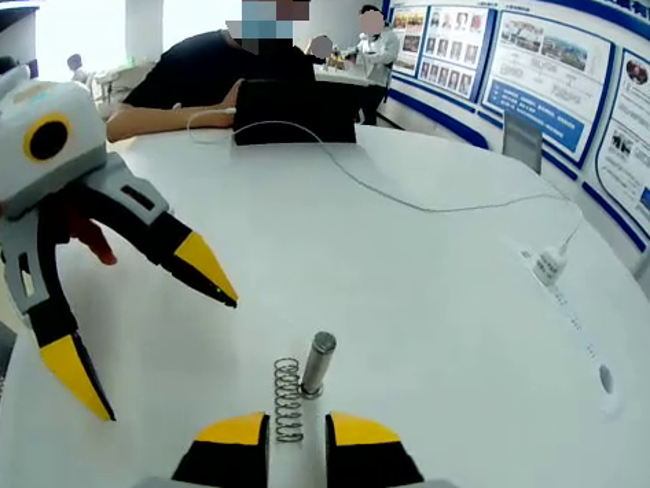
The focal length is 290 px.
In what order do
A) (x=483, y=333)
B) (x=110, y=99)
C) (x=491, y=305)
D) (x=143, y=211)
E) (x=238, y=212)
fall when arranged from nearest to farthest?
(x=143, y=211) → (x=483, y=333) → (x=491, y=305) → (x=238, y=212) → (x=110, y=99)

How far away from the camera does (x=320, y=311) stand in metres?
0.21

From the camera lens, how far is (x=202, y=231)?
0.880 ft

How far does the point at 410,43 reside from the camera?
3000 mm

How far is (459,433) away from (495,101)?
2739 millimetres

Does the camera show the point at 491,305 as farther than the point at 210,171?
No

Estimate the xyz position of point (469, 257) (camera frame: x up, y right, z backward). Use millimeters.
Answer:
(-12, 166, -305)

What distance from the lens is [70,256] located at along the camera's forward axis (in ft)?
0.69

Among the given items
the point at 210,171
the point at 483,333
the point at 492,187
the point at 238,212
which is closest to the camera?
the point at 483,333

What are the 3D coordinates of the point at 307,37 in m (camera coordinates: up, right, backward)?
(3.002, -0.171, -3.422)

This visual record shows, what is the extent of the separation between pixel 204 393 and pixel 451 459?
0.16m

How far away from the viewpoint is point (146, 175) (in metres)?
0.35

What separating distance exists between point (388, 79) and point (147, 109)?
2.16 metres

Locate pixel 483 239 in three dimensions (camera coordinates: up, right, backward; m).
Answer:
(0.011, 0.209, -0.344)

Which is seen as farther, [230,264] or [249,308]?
[230,264]

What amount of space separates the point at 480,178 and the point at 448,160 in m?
0.08

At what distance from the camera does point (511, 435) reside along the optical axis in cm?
14.7

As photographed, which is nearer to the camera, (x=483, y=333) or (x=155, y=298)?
(x=155, y=298)

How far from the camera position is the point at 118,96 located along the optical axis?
3115 mm

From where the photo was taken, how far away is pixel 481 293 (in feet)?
0.86

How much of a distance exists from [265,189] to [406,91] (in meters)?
3.75

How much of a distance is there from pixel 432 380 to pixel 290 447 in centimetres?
10.9

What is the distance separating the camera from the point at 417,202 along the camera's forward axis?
1.257ft
